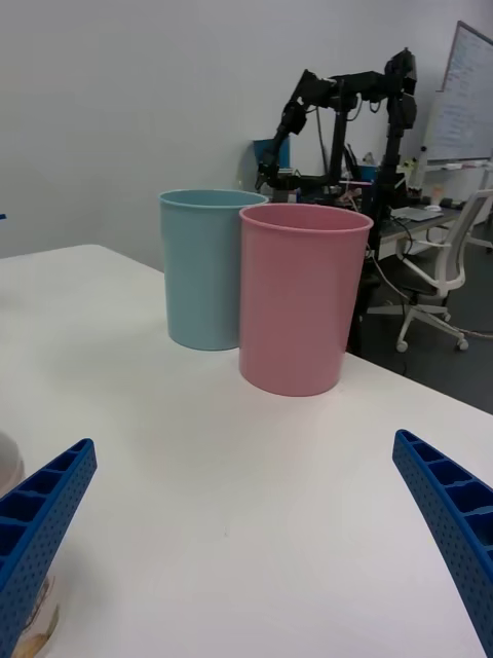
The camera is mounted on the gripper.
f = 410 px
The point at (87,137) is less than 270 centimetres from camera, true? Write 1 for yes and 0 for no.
1
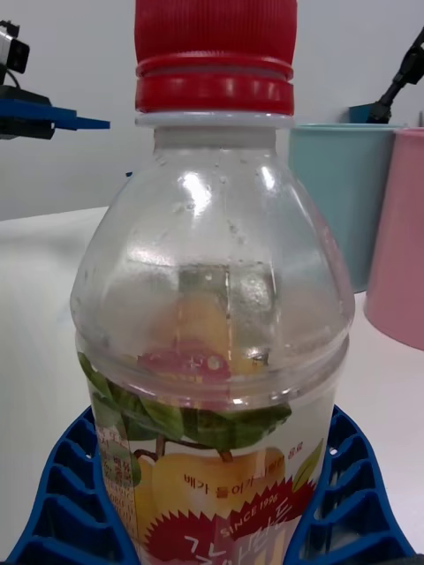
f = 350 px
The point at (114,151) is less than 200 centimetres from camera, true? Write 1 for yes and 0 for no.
1
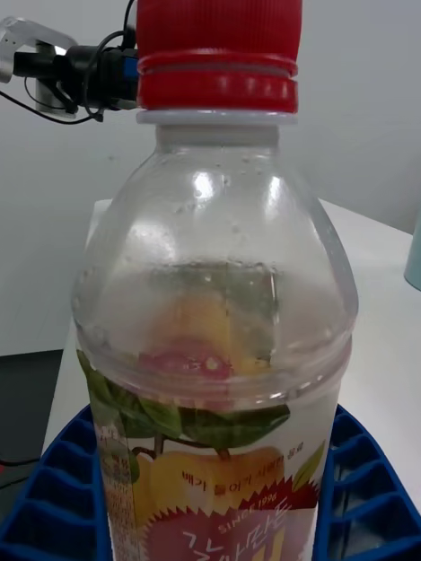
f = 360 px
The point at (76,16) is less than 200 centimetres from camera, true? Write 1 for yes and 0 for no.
1
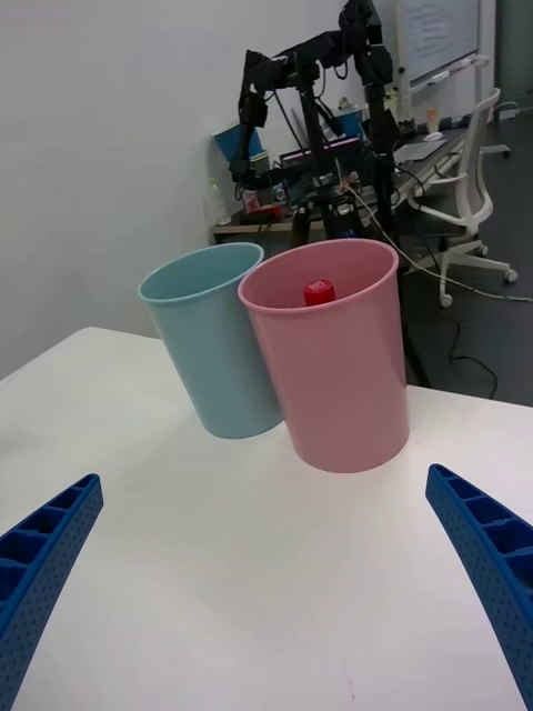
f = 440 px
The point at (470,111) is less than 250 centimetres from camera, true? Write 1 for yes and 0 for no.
0
